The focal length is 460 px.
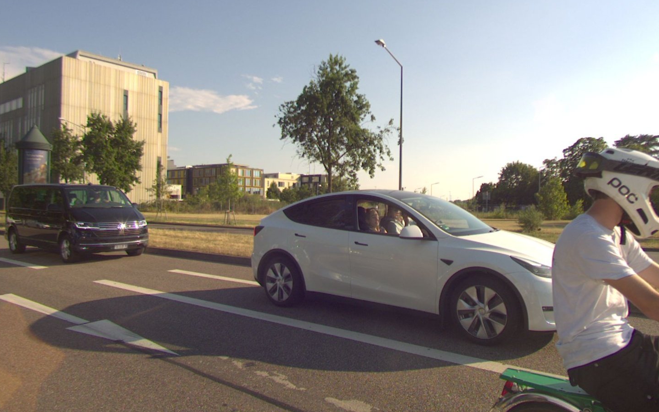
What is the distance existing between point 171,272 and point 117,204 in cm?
410

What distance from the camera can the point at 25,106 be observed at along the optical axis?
264 ft

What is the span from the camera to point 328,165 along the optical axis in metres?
28.9

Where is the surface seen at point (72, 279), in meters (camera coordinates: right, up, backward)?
(-4.92, -1.37, -8.97)

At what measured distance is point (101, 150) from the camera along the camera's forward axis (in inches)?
1789

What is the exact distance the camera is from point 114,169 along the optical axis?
44798 mm

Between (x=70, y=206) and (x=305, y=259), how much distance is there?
27.8 feet

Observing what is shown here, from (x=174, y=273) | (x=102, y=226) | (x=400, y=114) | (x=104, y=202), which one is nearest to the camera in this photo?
(x=174, y=273)

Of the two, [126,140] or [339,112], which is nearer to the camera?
[339,112]

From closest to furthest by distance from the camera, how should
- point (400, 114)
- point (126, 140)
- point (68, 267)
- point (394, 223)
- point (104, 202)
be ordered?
point (394, 223) → point (68, 267) → point (104, 202) → point (400, 114) → point (126, 140)

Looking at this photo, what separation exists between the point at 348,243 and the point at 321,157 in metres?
24.6

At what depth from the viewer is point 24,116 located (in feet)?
264

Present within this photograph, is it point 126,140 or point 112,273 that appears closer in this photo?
point 112,273

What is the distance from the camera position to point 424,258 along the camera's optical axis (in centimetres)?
493

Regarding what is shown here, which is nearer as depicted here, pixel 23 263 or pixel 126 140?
pixel 23 263

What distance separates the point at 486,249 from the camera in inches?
182

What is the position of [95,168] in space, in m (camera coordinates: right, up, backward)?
(-22.75, 3.58, -45.08)

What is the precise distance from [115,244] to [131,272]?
207 centimetres

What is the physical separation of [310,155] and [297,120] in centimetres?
275

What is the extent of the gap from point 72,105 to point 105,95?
5.56 metres

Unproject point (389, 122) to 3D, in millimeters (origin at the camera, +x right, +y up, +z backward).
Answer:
(3879, 5139, -28665)

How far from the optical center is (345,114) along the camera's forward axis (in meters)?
28.4

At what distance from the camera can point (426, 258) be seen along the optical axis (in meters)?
4.92
